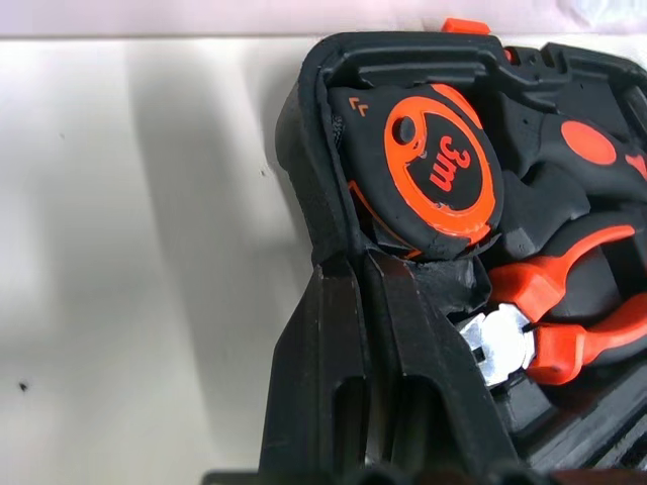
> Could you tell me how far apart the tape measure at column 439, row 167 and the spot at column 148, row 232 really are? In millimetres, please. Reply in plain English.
~84 mm
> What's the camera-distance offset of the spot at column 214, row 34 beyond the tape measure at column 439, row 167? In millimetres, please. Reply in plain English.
Depth difference is 24 mm.
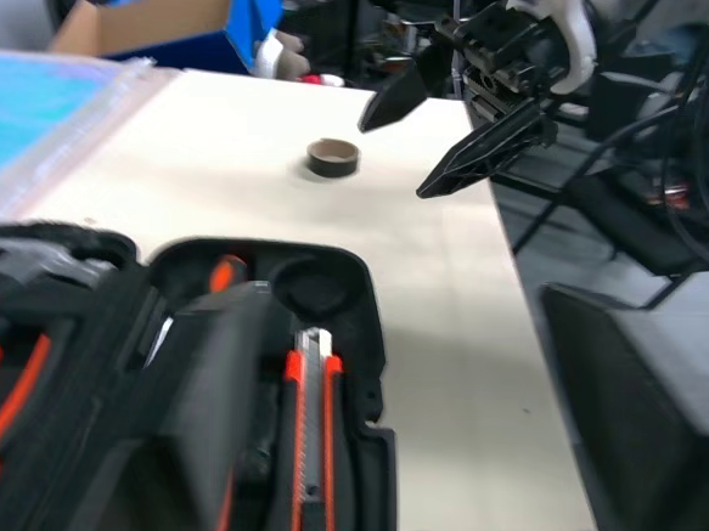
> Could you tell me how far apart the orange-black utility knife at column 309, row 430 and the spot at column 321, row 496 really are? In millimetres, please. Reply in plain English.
~29 mm
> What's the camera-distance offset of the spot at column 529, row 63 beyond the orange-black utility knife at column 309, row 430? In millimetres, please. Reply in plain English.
Depth difference is 57 mm.
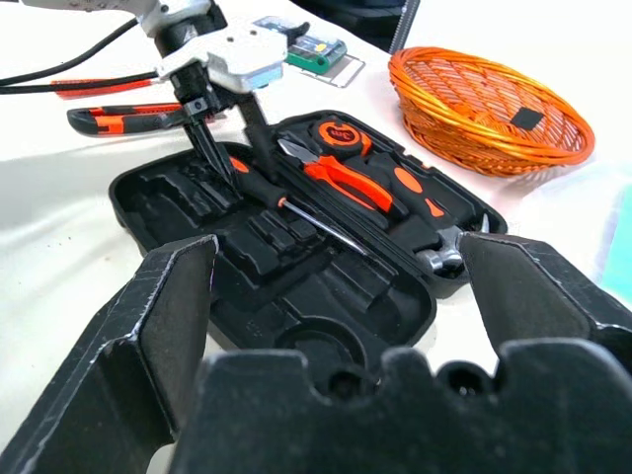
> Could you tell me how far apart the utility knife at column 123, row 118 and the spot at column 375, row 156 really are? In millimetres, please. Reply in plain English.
~250 mm
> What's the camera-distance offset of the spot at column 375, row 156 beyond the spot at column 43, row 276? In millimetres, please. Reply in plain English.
Depth difference is 152 mm.
